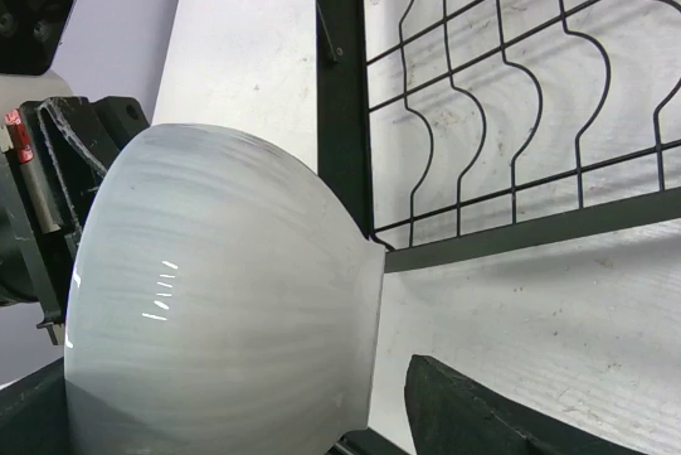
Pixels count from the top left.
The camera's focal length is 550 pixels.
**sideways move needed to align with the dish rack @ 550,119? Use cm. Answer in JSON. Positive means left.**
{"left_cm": -17.3}

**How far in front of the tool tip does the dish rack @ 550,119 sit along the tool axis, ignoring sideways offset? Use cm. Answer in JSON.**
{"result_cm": 20.1}

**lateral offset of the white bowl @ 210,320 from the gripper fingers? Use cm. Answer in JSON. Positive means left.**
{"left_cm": 0.8}

